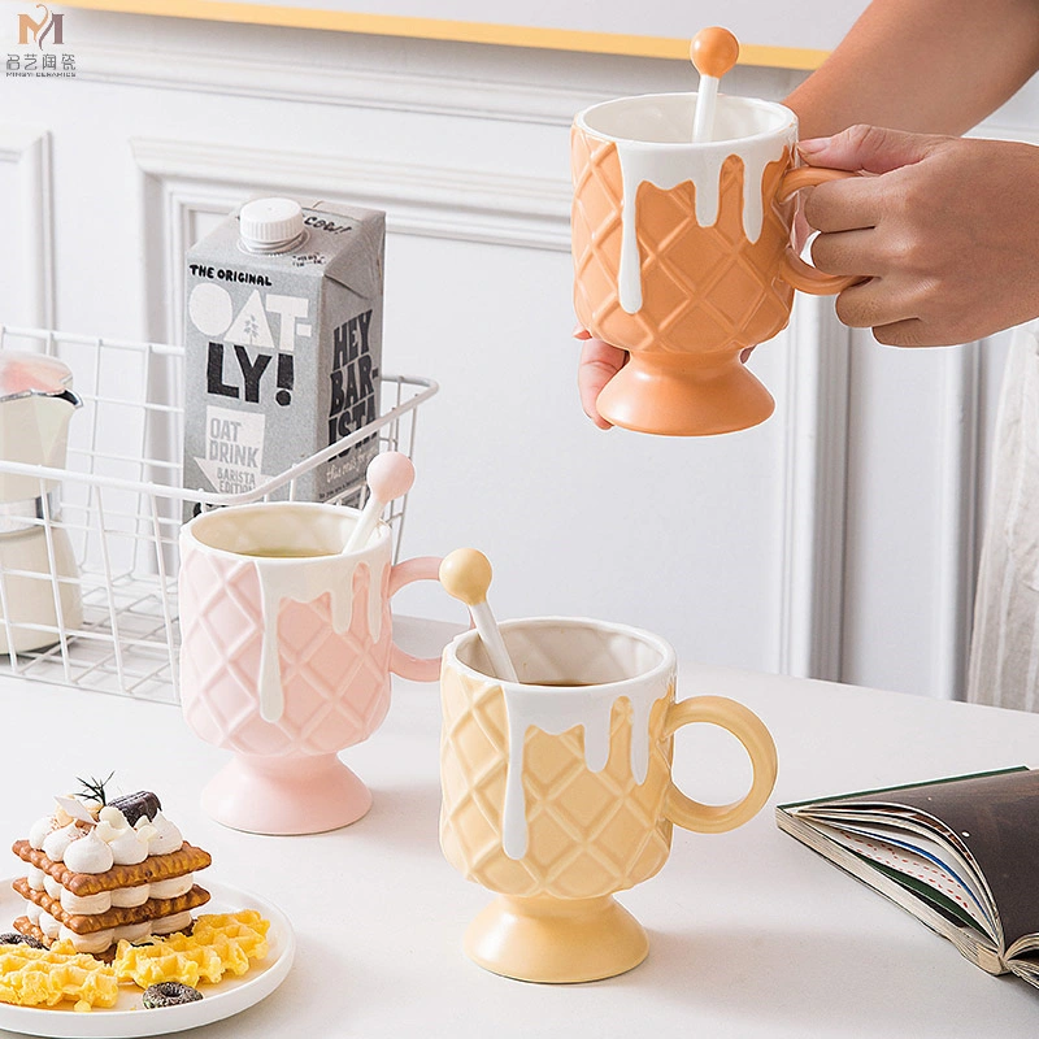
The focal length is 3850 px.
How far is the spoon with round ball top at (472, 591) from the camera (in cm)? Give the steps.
Opposite edges: (468, 547), (500, 680)
Physical size ≈ 5.5 cm
Apparent size = √((500 - 468)² + (680 - 547)²) = 137 px
Distance from the camera = focal length × physical size / apparent size = 3850 × 5.5 / 137 = 154.6 cm
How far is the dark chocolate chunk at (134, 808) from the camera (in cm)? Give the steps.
Opposite edges: (107, 805), (152, 792)
Physical size ≈ 2.0 cm
Apparent size = √((152 - 107)² + (805 - 792)²) = 47 px
Distance from the camera = focal length × physical size / apparent size = 3850 × 2.0 / 47 = 163.8 cm
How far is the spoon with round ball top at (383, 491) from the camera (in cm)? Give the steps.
Opposite edges: (386, 451), (355, 553)
Physical size ≈ 4.7 cm
Apparent size = √((386 - 355)² + (553 - 451)²) = 107 px
Distance from the camera = focal length × physical size / apparent size = 3850 × 4.7 / 107 = 169.1 cm
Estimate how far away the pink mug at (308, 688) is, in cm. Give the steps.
Opposite edges: (308, 503), (308, 835)
Physical size ≈ 14.6 cm
Apparent size = 835 - 503 = 332 px
Distance from the camera = focal length × physical size / apparent size = 3850 × 14.6 / 332 = 169.3 cm
